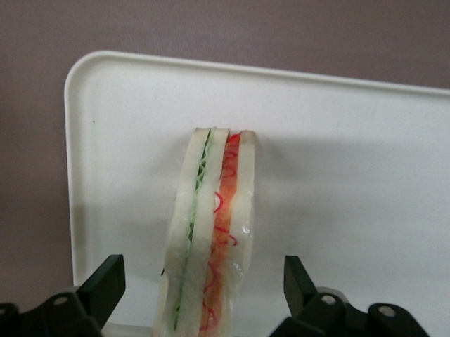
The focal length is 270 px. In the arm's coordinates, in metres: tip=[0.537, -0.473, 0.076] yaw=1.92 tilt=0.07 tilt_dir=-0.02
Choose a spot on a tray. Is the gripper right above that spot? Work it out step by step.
Tray: pixel (352, 191)
Spot straight below the gripper: (206, 259)
Error right in the picture ~ 0.115 m
Error up in the picture ~ 0.020 m
Picture right, in the arm's axes = (cos(yaw), sin(yaw)) = (cos(1.92), sin(1.92)) = (-0.342, 0.940)
Picture up, in the arm's axes = (-sin(yaw), cos(yaw)) = (-0.940, -0.342)
Move = error right * picture right + error up * picture up = 0.115 * (-0.342, 0.940) + 0.020 * (-0.940, -0.342) = (-0.058, 0.101) m
Target = tip + move = (0.537, -0.473) + (-0.058, 0.101) = (0.479, -0.372) m
Length of the move = sqrt((-0.058)**2 + 0.101**2) = 0.116 m
Lined up (within 0.02 m)? 0.116 >= 0.02, so no
